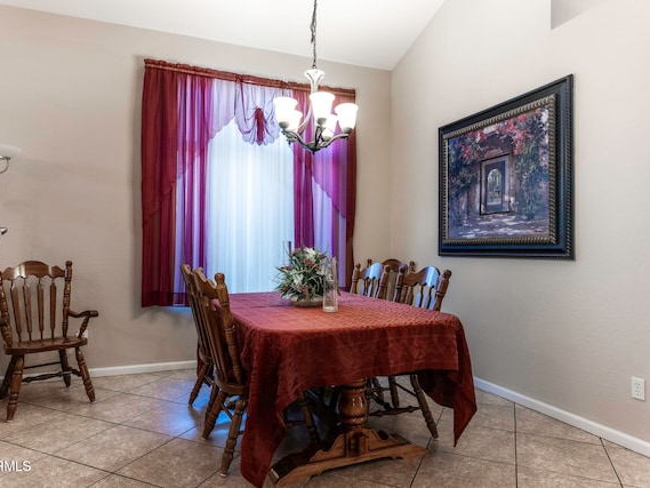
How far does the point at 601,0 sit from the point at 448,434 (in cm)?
268

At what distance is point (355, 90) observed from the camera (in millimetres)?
4485

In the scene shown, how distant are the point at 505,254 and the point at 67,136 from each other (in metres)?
3.52

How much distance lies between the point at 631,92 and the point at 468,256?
5.08 ft

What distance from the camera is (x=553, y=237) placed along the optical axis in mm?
2824

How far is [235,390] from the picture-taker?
6.78 feet

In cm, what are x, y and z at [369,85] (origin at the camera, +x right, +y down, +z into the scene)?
(46, -164, 456)

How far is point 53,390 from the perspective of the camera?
3.23 metres

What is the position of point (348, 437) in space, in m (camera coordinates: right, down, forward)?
(0.11, 0.93, 2.12)

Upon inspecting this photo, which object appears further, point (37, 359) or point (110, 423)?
point (37, 359)

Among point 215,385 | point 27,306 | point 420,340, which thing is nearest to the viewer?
point 420,340

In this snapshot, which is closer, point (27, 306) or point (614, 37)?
point (614, 37)

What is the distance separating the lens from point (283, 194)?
4.14m

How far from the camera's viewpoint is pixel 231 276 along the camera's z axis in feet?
12.9

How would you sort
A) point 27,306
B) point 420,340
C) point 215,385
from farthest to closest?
point 27,306
point 215,385
point 420,340

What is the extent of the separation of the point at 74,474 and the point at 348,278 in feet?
9.31

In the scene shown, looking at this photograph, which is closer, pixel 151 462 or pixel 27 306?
pixel 151 462

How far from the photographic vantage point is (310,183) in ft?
13.7

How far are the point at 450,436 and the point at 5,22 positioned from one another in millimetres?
4313

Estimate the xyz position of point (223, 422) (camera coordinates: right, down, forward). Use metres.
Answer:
(-0.62, 1.09, 2.67)

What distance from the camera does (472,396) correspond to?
2159mm

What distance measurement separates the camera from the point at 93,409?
112 inches

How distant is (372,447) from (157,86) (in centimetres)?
323
